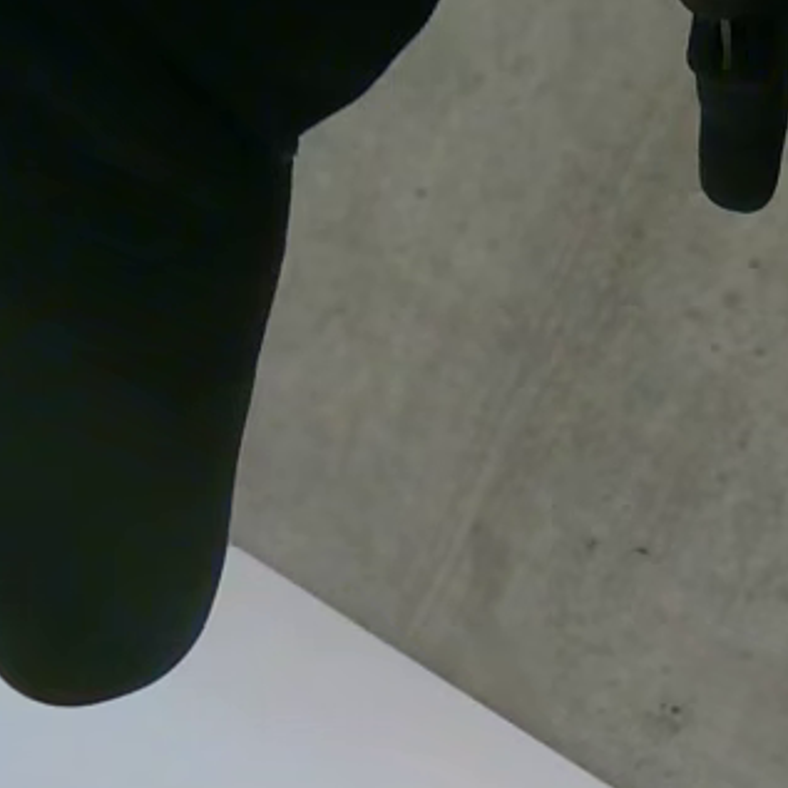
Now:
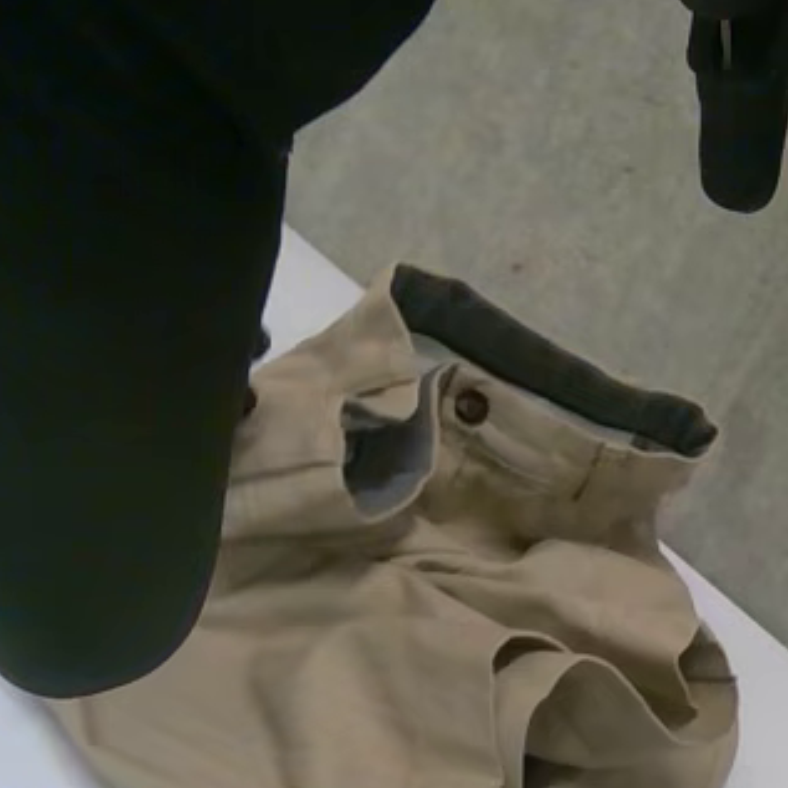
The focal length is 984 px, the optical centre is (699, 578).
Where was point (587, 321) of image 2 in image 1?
[319, 459]
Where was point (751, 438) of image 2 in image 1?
[496, 555]
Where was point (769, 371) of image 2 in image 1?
[504, 491]
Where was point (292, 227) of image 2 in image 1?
out of view
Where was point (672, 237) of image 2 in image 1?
[393, 371]
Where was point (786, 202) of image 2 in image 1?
[498, 331]
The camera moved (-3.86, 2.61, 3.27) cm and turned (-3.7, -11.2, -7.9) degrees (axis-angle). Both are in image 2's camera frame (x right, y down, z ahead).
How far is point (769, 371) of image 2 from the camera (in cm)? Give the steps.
In image 1: (504, 491)
Lens distortion: small
Without the rotation = (504, 491) rotated by (3.7, 11.2, 7.9) degrees = (715, 416)
Parallax in x = 715 - 769 = -54 px
Pixels from centre = 715 - 699 = 16 px
Depth = (focal length * move right - pixels from centre * move ahead) / parallax = (984 * (-3.86) - 16 * 3.27) / (-54) = (-3798.24 - 52.32) / (-54) = -3850.56 / (-54) = 71.3 cm
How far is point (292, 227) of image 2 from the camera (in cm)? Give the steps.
In image 1: out of view, so can't triangulate
Depth ≈ 88.8 cm
